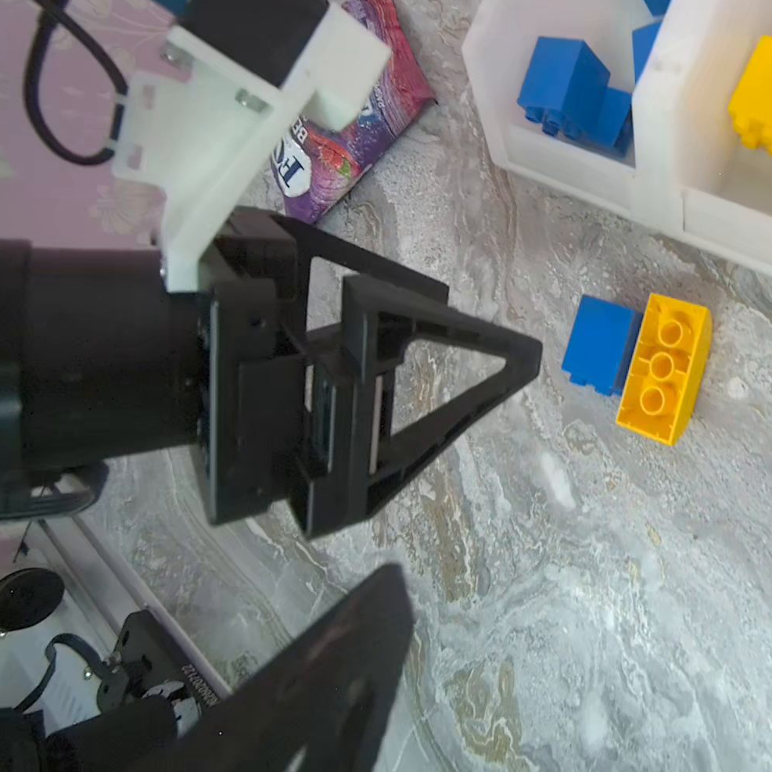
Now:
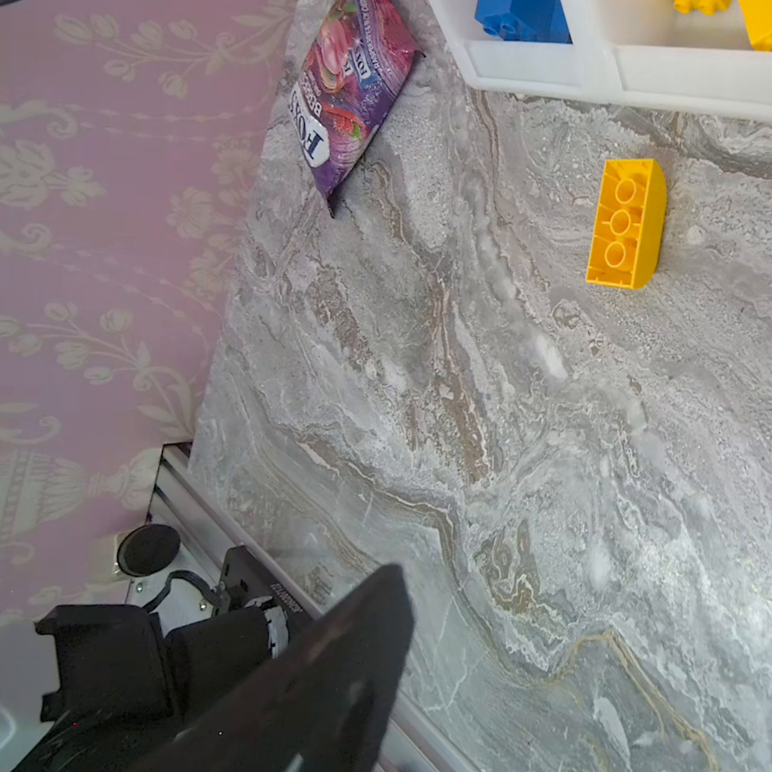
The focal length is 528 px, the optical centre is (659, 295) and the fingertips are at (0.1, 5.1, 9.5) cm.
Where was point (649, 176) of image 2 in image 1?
[699, 322]
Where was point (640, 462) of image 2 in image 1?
[653, 623]
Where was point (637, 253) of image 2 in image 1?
[678, 406]
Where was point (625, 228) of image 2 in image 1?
[667, 373]
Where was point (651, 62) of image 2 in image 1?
[722, 215]
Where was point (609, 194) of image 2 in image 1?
[651, 331]
